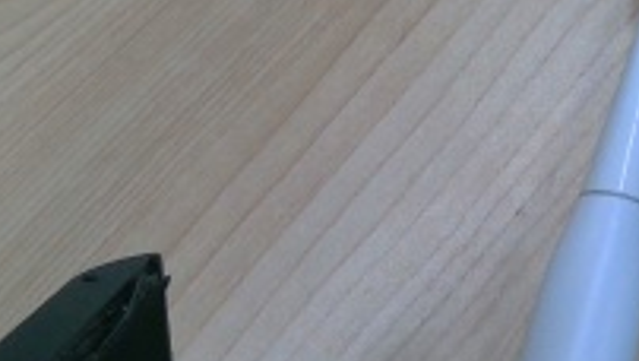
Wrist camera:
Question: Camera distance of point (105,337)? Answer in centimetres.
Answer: About 8.0 cm

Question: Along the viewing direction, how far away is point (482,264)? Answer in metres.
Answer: About 0.169 m

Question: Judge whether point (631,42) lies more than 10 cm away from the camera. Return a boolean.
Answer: True

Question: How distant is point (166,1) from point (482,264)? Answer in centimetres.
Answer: About 12.2 cm

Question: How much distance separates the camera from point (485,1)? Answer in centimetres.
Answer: About 19.0 cm

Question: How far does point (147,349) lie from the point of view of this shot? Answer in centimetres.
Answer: About 9.0 cm

